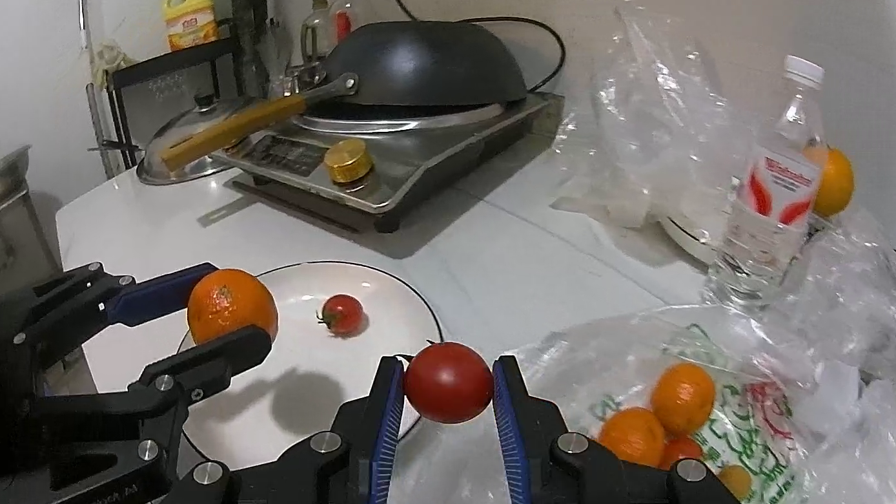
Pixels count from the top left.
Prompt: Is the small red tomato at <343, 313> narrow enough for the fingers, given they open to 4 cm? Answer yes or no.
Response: yes

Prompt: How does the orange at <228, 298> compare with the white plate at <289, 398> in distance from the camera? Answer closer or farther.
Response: closer

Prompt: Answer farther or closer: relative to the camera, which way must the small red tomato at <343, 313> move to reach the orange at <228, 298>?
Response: closer

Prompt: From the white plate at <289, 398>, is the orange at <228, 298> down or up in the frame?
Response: up

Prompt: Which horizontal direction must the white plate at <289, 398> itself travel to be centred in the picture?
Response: right

